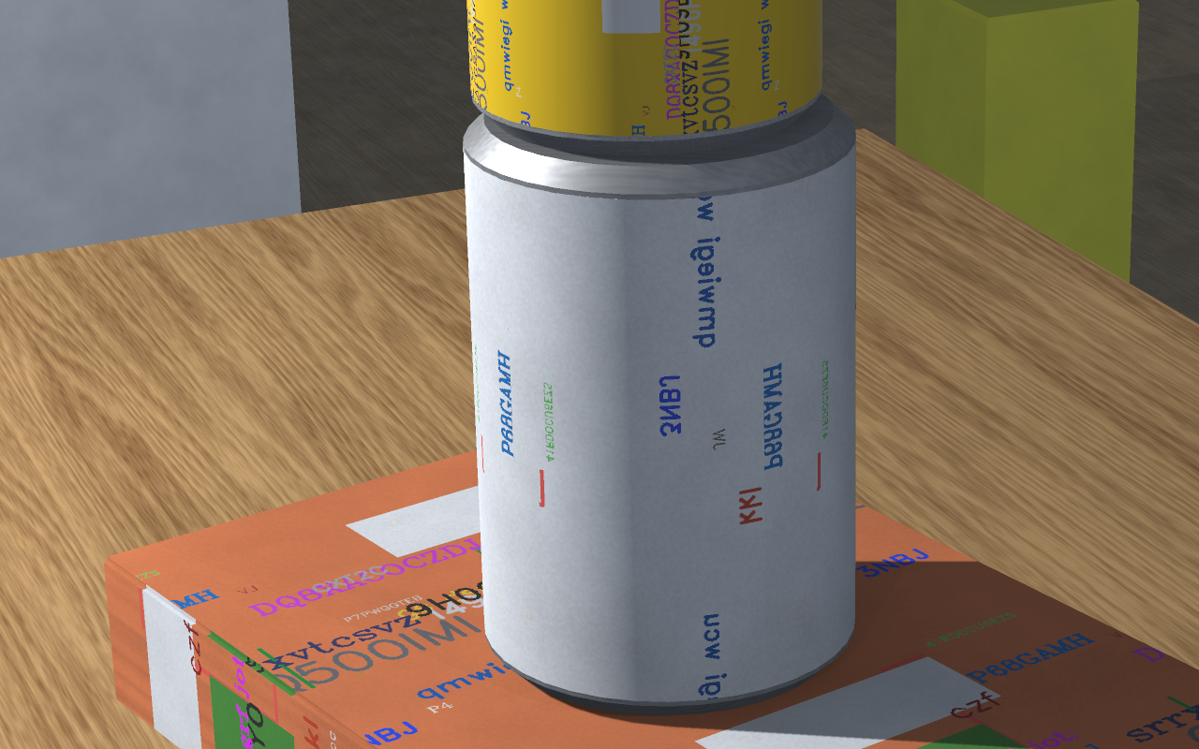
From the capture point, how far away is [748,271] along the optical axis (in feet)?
1.92

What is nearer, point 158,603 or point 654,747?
point 654,747

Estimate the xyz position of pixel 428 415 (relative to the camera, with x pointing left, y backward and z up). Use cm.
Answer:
(4.5, -85.4, -1.1)

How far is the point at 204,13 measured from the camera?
218.5 centimetres

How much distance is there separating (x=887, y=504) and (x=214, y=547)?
18.1 cm

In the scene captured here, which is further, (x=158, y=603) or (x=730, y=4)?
(x=158, y=603)

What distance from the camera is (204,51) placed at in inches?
86.37

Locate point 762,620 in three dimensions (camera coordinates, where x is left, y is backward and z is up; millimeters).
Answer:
(-31, -611, -46)

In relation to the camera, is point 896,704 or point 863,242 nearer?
point 896,704

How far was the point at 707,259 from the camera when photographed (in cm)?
58.1

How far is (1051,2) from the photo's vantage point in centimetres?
274.7

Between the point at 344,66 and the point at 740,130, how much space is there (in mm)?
3476

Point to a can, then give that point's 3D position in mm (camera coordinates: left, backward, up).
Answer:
(666, 413), at (-12, -591, -7)

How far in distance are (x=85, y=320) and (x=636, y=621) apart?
1.189 feet

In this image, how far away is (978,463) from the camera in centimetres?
81.3

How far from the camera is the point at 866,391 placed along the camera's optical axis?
2.825 feet

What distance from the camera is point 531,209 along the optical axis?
1.920 feet
